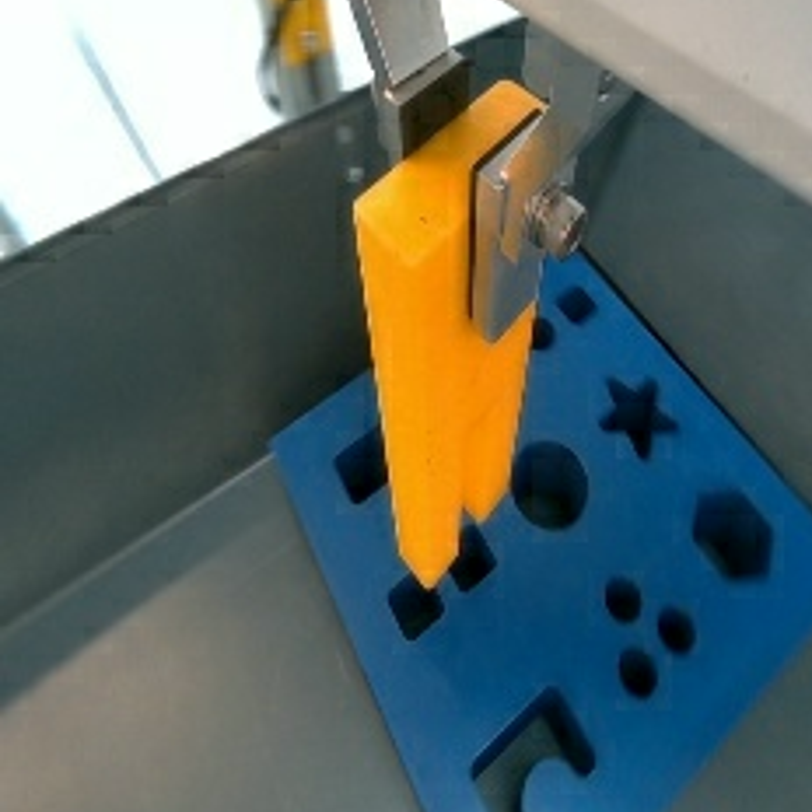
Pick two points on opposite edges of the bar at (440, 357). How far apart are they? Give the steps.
True size ≈ 16.2 cm
Edge pixels: (434, 586), (448, 124)
Size in pixels = √((448 − 434)² + (586 − 124)²) = 462 px
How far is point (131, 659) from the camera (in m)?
0.315
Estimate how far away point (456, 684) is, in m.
0.258
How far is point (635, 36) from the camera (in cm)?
7.2
